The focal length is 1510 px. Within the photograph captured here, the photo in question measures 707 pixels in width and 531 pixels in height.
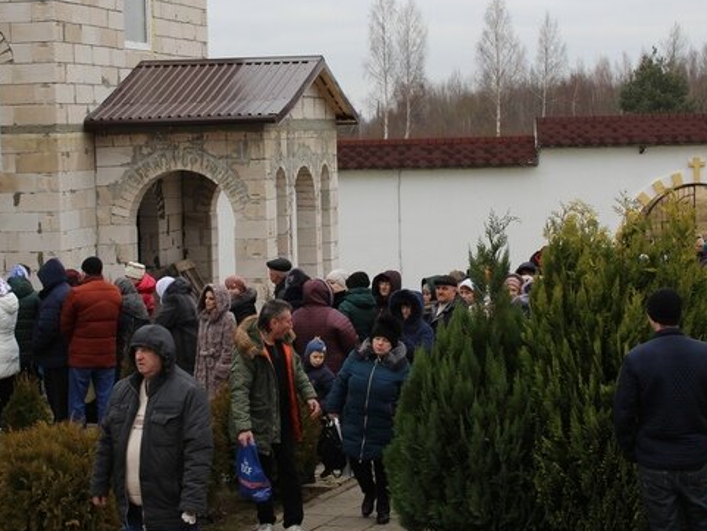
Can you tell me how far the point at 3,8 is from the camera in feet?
63.1

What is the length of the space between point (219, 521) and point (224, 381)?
4.52 feet

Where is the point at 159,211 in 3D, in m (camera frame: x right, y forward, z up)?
(-2.94, 22.78, 0.82)

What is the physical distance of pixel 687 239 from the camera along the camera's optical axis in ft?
31.1

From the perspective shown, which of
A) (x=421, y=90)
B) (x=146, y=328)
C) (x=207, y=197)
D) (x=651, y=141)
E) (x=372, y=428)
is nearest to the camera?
(x=146, y=328)

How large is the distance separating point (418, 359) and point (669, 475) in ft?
7.19

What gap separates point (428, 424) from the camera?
9.28 m

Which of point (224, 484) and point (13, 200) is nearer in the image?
point (224, 484)

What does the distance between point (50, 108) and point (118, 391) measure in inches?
468

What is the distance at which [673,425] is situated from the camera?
7722 millimetres

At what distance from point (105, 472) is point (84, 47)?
12.7 meters

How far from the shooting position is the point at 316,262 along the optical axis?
74.8ft

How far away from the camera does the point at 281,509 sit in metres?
11.5

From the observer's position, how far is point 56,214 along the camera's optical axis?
758 inches

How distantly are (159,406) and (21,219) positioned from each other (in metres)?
12.3

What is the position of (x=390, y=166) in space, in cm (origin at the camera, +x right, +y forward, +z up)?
(72, 2957, 193)

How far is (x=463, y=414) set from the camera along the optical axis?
9.24 metres

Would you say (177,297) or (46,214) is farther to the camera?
(46,214)

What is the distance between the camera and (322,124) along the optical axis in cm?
2180

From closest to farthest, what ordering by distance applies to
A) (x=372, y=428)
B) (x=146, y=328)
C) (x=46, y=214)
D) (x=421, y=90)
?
(x=146, y=328) → (x=372, y=428) → (x=46, y=214) → (x=421, y=90)

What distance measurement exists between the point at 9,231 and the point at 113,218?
1423 mm

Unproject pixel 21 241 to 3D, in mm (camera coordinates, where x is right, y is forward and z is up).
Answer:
(-4297, 19394, 303)

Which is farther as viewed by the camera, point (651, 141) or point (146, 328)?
point (651, 141)
